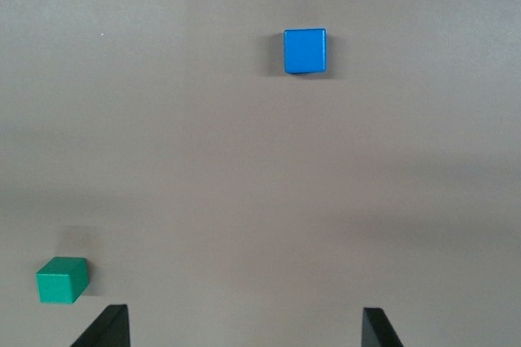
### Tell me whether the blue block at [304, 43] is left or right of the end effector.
right

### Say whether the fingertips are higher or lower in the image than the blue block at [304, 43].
lower

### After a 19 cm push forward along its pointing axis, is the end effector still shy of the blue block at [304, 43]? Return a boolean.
true

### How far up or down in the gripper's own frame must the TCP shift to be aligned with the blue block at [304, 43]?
17.5 cm up

